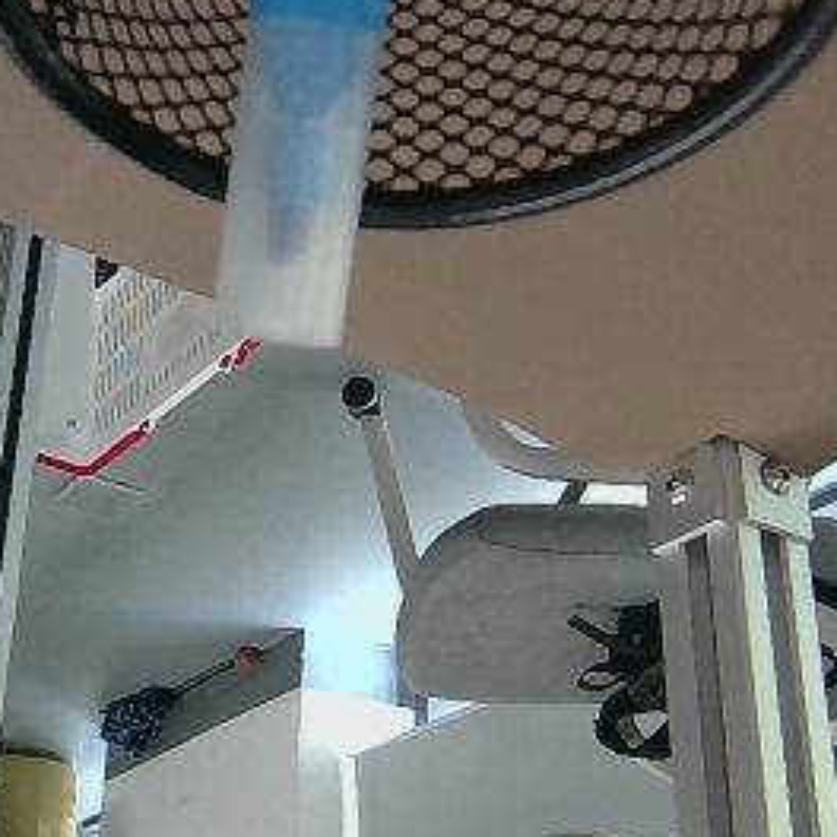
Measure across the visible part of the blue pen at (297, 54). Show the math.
True span ≈ 1.5 cm
Endpoints: (248, 48), (377, 64)
Span in the image = √((377 − 248)² + (64 − 48)²) = 130 px
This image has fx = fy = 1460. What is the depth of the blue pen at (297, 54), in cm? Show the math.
Distance = focal length × true span ÷ span in the image = 1460 × 1.5 ÷ 130 = 16.8 cm
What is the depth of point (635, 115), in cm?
17.2
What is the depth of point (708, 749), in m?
0.390
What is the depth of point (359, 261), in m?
0.354
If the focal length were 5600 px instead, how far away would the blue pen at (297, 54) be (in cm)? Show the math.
Distance = focal length × true span ÷ span in the image = 5600 × 1.5 ÷ 130 = 64.6 cm
